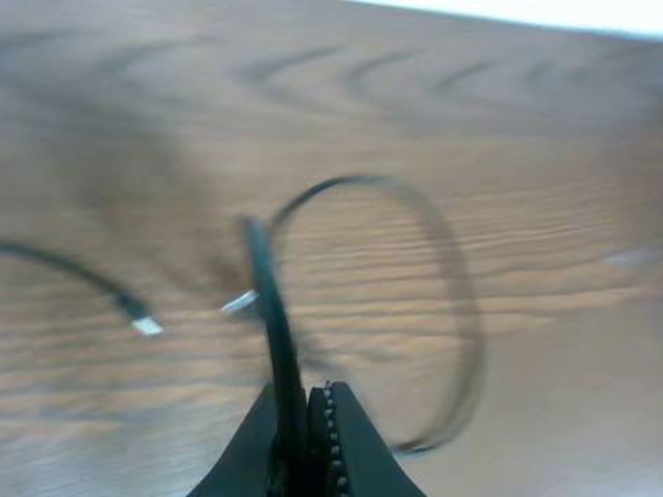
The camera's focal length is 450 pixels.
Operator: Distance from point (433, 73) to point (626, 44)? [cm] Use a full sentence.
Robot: A straight line from point (626, 44) to point (433, 73) would be 36.7cm long.
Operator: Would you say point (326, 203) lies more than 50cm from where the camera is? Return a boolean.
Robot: False
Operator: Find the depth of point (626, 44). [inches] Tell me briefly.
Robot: From the lens, point (626, 44) is about 25.2in away.
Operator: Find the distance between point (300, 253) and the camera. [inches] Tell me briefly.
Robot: The estimated depth of point (300, 253) from the camera is 13.5in.
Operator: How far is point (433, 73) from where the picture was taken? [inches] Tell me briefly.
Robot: The estimated depth of point (433, 73) from the camera is 18.2in.
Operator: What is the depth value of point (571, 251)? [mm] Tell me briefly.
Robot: Along the camera's viewing axis, point (571, 251) is 466mm out.
